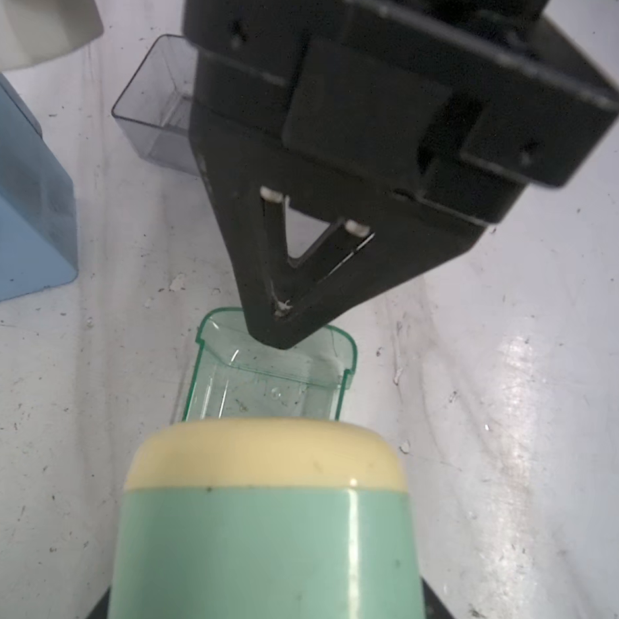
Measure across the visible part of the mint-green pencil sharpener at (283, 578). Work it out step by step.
True span ≈ 5.0 cm
Endpoints: (114, 578), (419, 578)
Apparent span = 419 - 114 = 305 px
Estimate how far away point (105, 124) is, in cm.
22.9
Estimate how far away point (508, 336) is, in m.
0.17
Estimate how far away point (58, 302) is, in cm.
19.8
